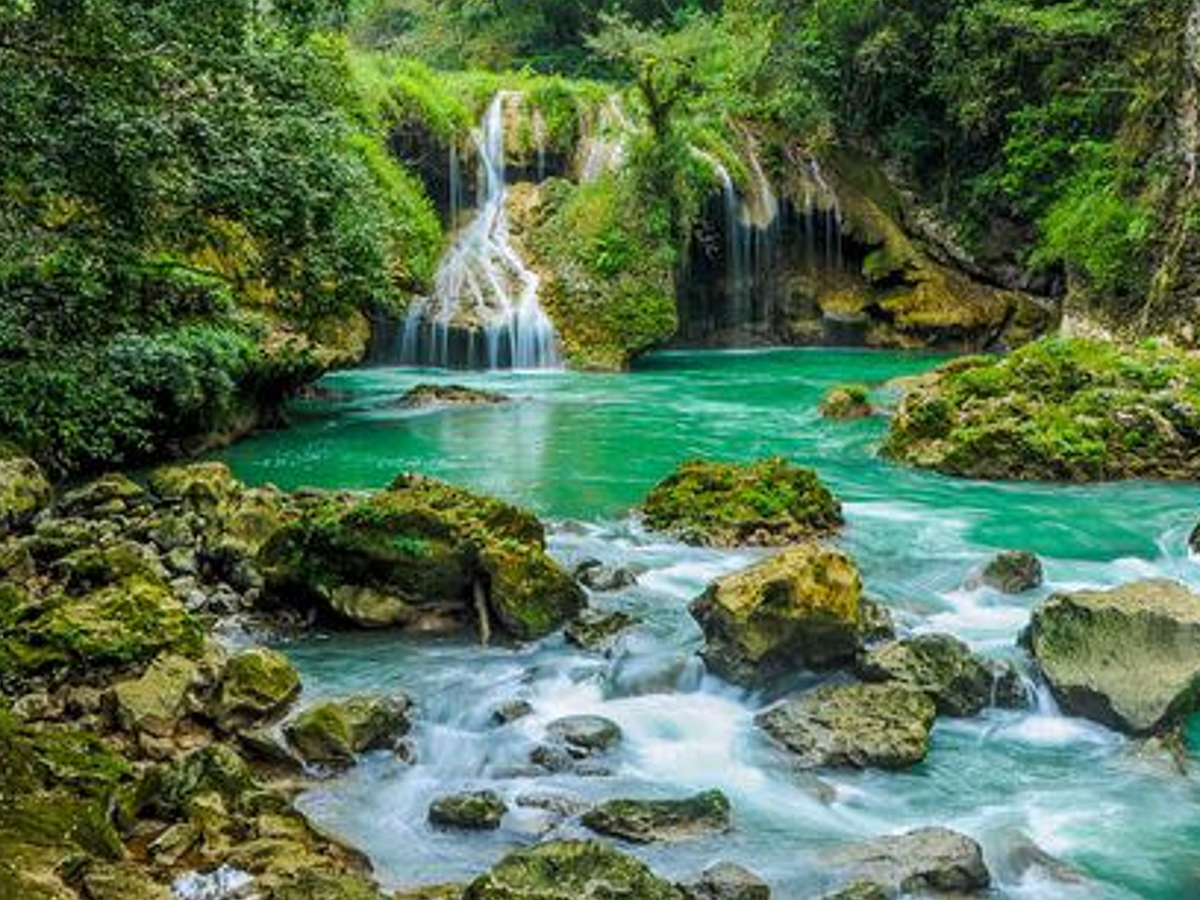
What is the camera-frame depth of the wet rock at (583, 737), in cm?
602.7
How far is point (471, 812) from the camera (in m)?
5.117
